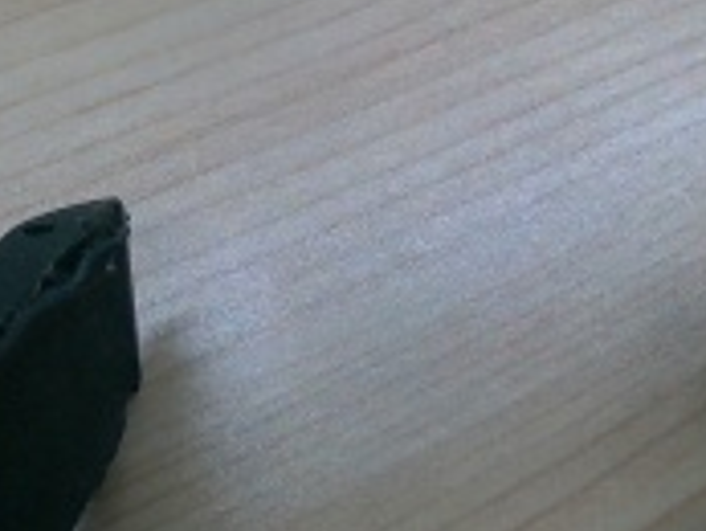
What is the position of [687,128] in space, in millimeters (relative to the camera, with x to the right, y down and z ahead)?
(46, -19, 120)

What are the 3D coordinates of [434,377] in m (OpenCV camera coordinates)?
(0.010, 0.013, 0.107)

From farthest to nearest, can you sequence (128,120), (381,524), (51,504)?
(128,120), (381,524), (51,504)

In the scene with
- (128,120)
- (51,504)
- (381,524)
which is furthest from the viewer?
(128,120)

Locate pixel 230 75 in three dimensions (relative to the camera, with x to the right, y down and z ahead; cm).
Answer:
(-1.7, -2.7, 12.5)

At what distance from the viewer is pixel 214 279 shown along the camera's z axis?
0.113 meters

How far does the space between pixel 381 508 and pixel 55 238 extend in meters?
0.046

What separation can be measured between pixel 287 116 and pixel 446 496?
0.055 m

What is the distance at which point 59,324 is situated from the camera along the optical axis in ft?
0.254

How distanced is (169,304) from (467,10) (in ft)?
0.200

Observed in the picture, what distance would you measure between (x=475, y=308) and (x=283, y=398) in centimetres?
2.6

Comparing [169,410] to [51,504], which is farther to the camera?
[169,410]

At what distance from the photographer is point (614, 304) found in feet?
0.361

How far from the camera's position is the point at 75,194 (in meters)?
0.118

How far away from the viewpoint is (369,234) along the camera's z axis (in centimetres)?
11.5

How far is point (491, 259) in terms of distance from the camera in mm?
113

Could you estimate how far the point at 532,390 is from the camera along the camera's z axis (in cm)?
10.6

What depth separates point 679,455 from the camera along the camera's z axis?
10.2cm

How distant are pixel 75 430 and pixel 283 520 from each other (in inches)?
1.14

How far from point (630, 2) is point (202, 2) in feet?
0.211

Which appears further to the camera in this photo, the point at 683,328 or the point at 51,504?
the point at 683,328

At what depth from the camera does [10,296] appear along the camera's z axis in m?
0.075
